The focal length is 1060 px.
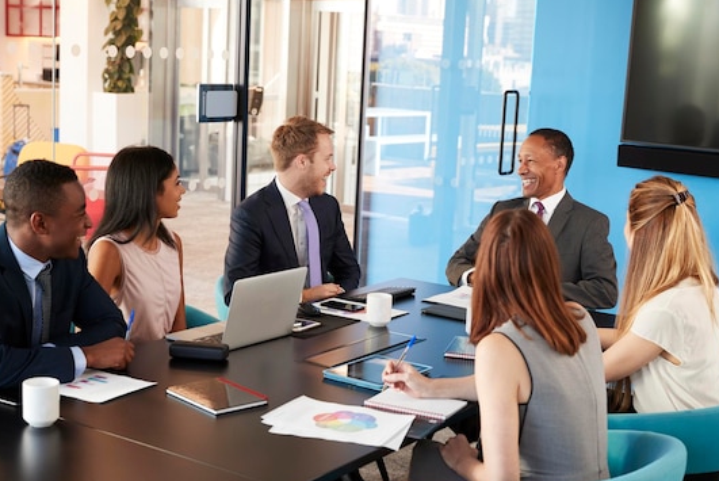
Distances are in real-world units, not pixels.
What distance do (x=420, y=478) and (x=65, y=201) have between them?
1.29 m

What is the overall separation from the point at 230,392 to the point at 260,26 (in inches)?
170

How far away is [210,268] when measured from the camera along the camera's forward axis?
288 inches

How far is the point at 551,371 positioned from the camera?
2434 mm

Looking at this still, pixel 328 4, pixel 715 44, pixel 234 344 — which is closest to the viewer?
pixel 234 344

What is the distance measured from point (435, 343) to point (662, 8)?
2.76 metres

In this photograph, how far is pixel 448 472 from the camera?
267 centimetres

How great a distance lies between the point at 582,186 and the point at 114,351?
3.39 m

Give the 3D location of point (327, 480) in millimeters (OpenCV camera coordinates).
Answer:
(-72, 534, 2352)

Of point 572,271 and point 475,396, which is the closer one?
point 475,396

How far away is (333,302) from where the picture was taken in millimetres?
4028

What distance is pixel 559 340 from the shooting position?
2.44 metres

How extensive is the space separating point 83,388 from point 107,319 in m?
0.50

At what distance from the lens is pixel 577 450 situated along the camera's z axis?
2.48m

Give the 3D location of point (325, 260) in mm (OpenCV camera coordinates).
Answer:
(-148, 89, 4619)

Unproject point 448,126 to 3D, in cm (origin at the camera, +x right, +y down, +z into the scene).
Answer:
(54, -69, 643)

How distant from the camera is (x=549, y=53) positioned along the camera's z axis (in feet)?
19.2

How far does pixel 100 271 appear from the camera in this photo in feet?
11.8

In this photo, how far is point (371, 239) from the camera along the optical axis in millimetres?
6947

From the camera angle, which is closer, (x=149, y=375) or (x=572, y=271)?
(x=149, y=375)

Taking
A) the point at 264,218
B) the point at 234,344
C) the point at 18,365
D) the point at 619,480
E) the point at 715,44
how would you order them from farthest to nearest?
the point at 715,44, the point at 264,218, the point at 234,344, the point at 18,365, the point at 619,480

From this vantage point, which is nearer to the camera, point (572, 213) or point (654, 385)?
point (654, 385)

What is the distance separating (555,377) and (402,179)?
4352 mm
